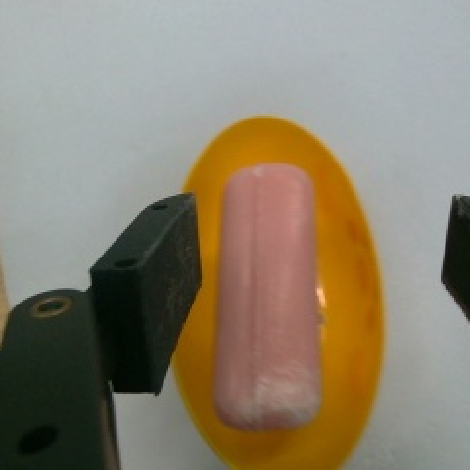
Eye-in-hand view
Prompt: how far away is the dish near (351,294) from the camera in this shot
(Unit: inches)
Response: 6.2in or so.

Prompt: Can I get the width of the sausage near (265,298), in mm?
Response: I'd put it at 29mm.

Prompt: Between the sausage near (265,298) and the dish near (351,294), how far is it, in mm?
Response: About 45mm.

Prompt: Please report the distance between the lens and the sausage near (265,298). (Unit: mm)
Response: Roughly 124mm.

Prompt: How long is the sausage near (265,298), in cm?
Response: About 7.9cm, I think.

